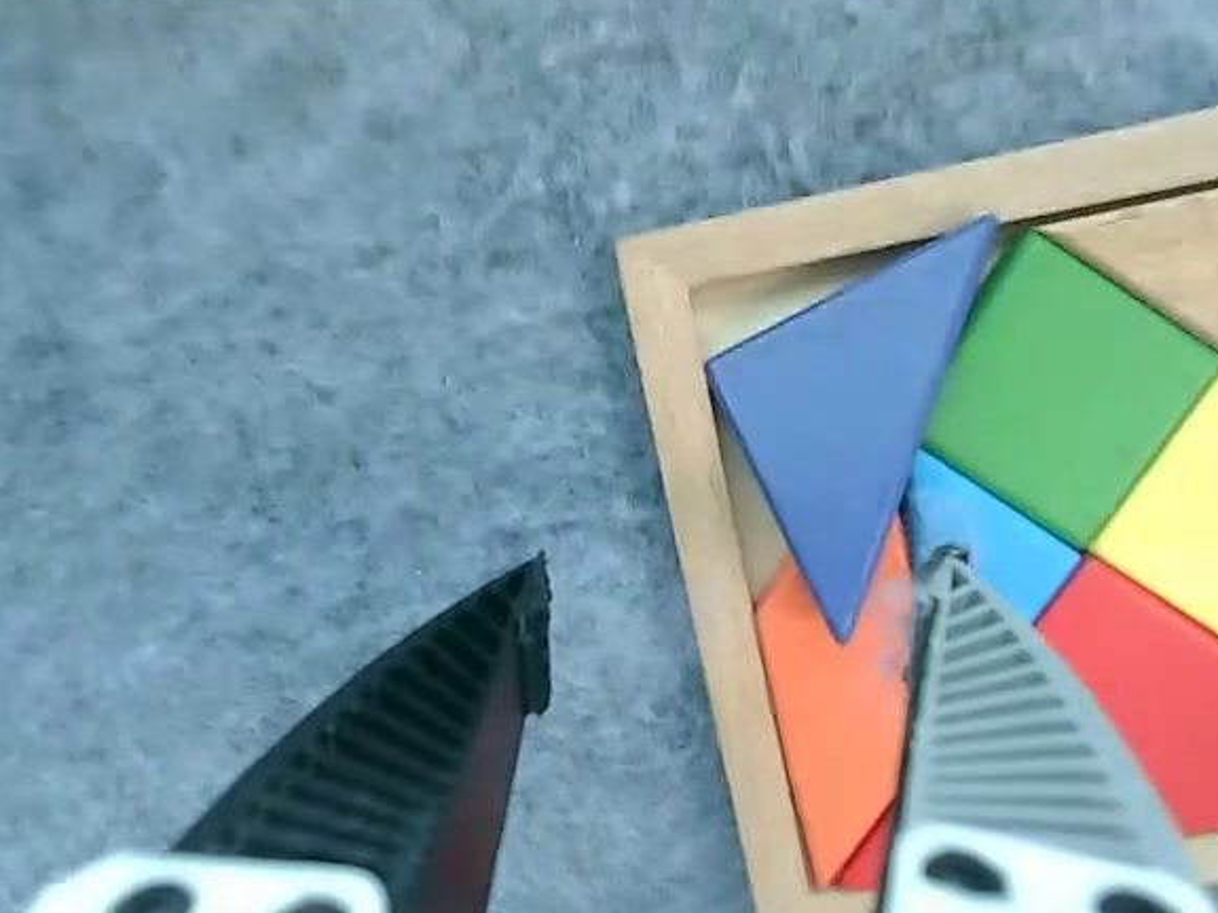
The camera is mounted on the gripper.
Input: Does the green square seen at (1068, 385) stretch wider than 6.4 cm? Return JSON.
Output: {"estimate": false}
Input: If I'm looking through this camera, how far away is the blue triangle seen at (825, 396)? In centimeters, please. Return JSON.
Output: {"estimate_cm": 13.7}
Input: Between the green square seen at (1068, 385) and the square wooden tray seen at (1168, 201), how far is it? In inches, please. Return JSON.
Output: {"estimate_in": 1.2}
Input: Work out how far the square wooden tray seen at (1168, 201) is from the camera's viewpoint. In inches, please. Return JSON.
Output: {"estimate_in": 5.6}
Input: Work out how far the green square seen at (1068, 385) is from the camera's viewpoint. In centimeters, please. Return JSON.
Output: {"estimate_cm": 14.3}
